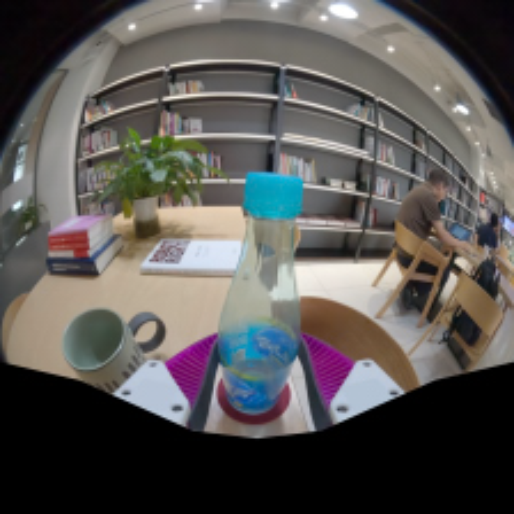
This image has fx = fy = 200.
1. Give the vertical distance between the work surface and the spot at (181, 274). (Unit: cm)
0.0 cm
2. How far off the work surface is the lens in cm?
23.5 cm
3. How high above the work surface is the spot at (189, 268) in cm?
1.7 cm
